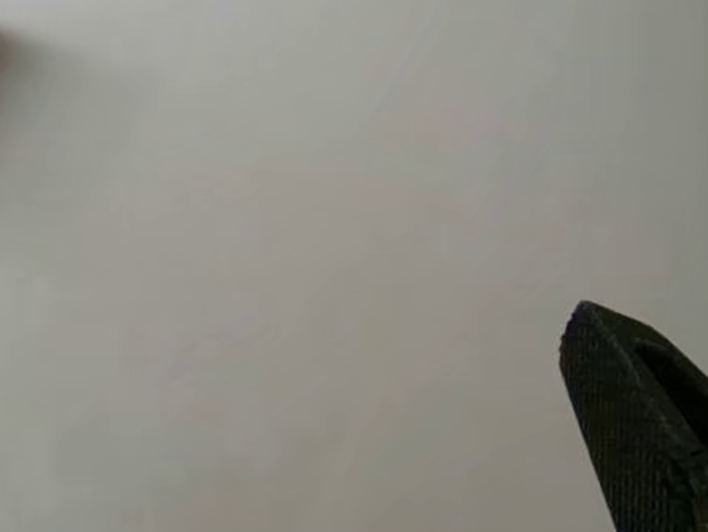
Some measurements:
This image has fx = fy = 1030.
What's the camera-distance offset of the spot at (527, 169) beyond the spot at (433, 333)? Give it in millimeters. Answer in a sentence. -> The spot at (527, 169) is 38 mm farther back.
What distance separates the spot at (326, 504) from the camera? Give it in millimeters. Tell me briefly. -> Looks like 187 mm.
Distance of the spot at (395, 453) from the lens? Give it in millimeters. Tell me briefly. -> Roughly 197 mm.
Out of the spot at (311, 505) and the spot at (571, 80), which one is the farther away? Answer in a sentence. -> The spot at (571, 80) is deeper.
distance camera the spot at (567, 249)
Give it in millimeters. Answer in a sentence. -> The depth is 241 mm.
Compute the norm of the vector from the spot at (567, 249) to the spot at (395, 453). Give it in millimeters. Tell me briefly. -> About 70 mm apart.
